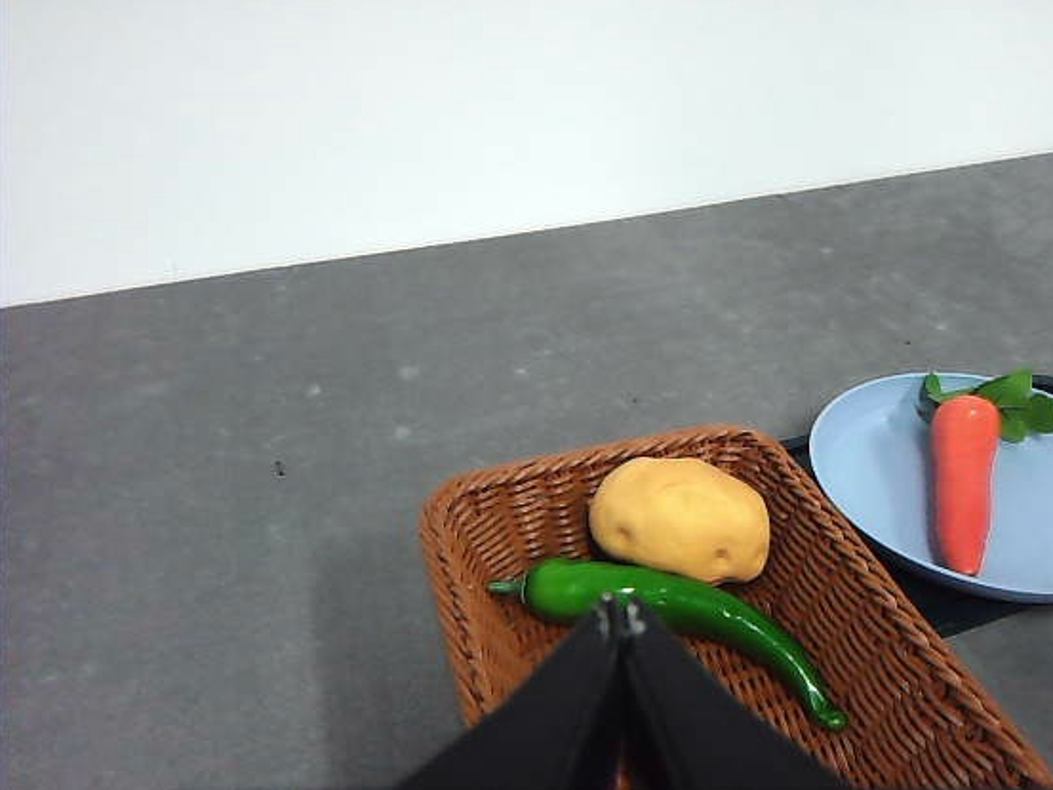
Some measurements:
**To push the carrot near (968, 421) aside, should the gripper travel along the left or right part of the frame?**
right

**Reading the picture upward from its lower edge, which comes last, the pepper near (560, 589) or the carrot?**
the carrot

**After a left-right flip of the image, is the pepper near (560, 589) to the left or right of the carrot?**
right

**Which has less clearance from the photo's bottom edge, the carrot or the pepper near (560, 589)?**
the pepper

